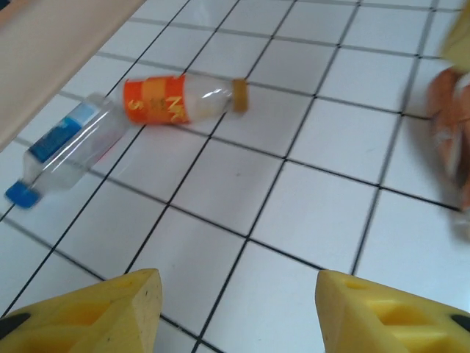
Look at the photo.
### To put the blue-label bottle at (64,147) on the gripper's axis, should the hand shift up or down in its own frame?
down

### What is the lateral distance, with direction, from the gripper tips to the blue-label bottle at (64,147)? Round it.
8 inches to the left

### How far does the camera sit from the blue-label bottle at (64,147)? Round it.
13 inches

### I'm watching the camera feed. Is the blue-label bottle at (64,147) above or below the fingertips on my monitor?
above

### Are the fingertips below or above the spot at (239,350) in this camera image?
above

